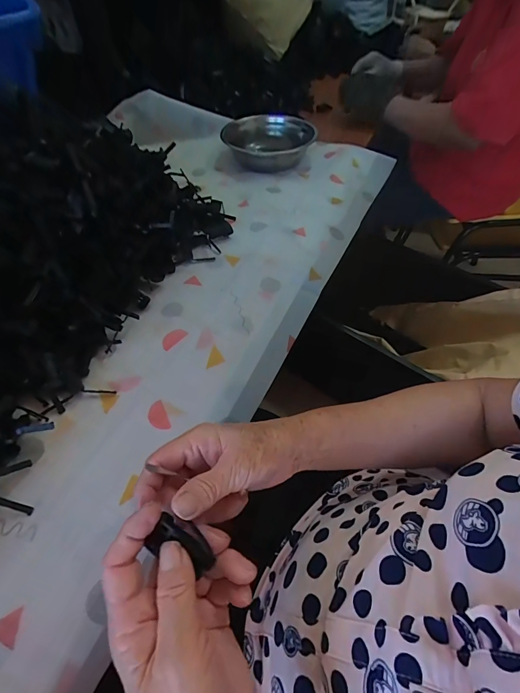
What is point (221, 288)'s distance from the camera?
0.530 meters

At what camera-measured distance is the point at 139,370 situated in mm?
438

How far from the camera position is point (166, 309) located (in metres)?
0.501

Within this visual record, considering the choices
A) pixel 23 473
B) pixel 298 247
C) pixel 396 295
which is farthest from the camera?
pixel 396 295

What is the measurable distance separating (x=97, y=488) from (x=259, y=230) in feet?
1.507

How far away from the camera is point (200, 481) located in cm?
24.4

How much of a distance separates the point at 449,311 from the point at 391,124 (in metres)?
0.514

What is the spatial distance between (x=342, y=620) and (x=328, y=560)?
0.049 metres

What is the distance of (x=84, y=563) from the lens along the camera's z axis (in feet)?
1.017

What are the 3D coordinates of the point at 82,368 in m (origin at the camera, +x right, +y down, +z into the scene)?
(-0.219, 0.027, 0.433)

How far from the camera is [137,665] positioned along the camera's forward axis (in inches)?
7.18

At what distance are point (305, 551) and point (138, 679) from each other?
0.165 m

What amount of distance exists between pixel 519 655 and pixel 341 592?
11.7 centimetres

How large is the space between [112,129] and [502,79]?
66.4 centimetres

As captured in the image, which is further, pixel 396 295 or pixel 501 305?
pixel 396 295

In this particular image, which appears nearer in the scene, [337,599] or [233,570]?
[233,570]

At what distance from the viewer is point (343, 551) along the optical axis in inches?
11.24

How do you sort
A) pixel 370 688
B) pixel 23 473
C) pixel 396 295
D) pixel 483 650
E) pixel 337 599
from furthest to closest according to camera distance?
1. pixel 396 295
2. pixel 23 473
3. pixel 337 599
4. pixel 370 688
5. pixel 483 650

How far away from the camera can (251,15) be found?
1.205 metres

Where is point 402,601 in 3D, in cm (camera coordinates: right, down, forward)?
(8.8, 15.7, 21.6)

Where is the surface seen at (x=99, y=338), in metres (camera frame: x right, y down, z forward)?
(-0.211, -0.011, 0.462)

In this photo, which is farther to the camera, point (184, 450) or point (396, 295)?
point (396, 295)

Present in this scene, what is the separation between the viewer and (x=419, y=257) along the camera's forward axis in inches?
40.53
